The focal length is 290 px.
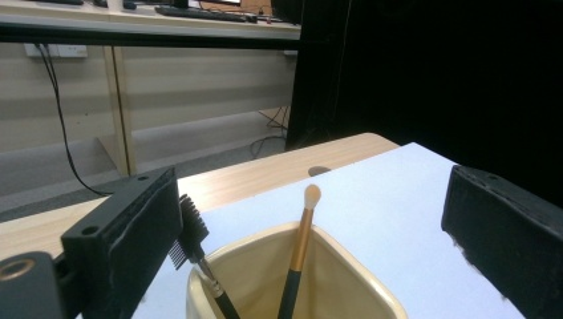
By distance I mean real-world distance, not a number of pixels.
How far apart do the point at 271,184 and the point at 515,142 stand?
90.4cm

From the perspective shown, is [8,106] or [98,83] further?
[98,83]

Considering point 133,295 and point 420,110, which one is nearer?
point 133,295

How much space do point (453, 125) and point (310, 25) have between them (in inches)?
27.70

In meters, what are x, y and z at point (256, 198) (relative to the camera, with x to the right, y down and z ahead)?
(-0.031, 0.049, 0.362)

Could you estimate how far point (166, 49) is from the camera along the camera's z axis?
124.5 cm

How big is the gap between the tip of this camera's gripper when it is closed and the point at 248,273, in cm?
8.0

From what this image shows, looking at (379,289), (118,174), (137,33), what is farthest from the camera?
(118,174)

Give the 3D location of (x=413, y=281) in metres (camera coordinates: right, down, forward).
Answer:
(0.131, 0.121, 0.286)

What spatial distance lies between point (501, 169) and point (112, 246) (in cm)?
118.2

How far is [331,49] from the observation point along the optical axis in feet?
4.323

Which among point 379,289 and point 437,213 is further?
point 437,213

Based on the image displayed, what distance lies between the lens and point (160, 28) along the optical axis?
1123 millimetres

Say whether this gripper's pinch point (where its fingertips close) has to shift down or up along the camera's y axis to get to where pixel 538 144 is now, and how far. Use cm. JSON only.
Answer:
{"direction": "up", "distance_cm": 5.4}

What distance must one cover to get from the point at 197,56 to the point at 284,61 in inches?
22.20

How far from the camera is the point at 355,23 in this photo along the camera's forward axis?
4.211 ft

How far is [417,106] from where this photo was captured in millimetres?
1149

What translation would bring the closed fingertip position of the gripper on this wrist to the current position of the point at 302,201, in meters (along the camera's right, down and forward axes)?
(0.016, 0.046, 0.257)

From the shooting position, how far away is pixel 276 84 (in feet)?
5.769

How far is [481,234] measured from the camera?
7.9 centimetres

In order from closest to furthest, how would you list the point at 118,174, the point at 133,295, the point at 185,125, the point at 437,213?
the point at 133,295 < the point at 437,213 < the point at 118,174 < the point at 185,125

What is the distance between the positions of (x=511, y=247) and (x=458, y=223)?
18 millimetres

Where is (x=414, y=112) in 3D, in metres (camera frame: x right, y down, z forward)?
(0.537, -0.191, 1.161)

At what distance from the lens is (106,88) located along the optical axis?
1155mm

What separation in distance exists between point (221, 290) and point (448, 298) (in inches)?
9.75

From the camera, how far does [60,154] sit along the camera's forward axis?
4.252 ft

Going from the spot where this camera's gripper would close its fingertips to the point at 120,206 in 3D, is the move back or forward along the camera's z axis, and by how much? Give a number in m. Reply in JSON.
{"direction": "back", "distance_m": 0.046}
